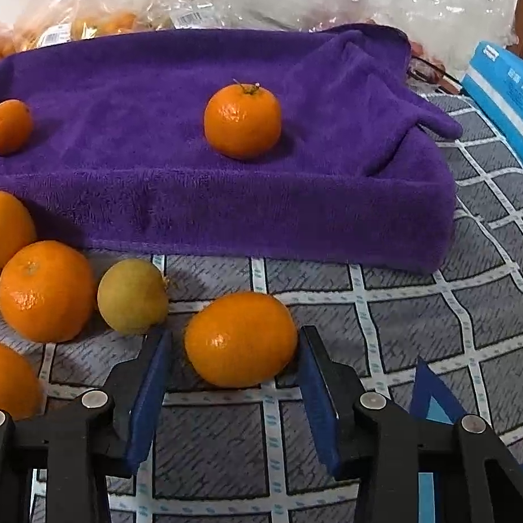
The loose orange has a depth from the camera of 9.9cm.
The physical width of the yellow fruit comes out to 2.6cm.
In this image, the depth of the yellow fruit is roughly 11.5cm.
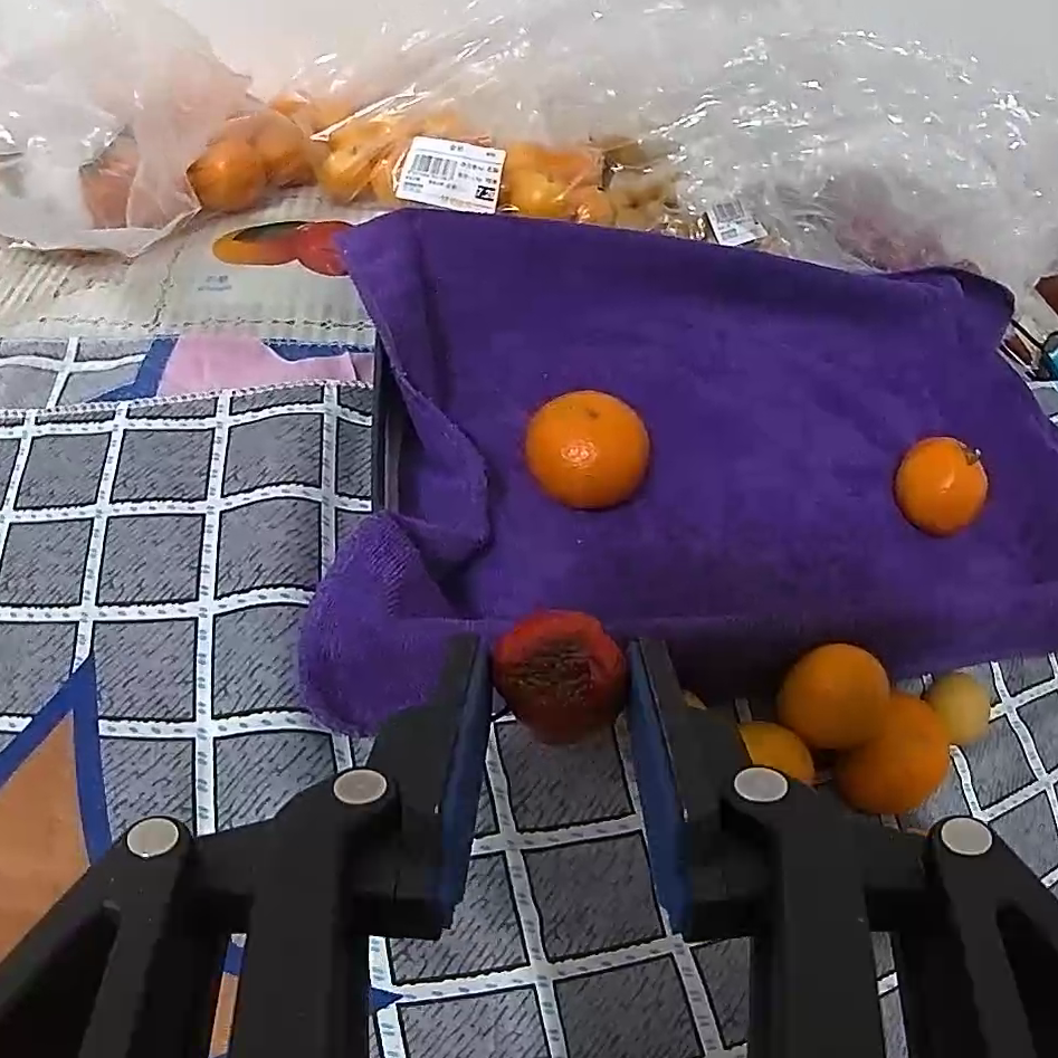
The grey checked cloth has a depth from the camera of 17.8cm.
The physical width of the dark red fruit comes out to 2.2cm.
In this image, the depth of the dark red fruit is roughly 11.2cm.
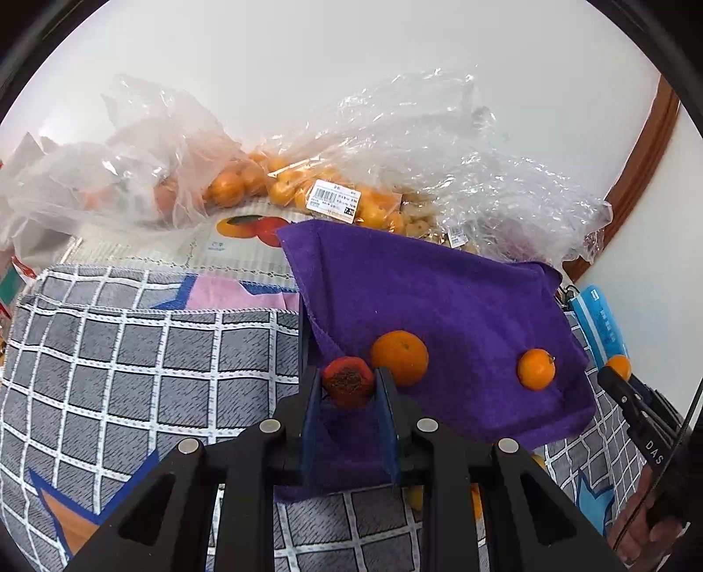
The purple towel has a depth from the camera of 26.0cm.
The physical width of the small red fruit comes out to 2.2cm.
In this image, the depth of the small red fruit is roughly 11.2cm.
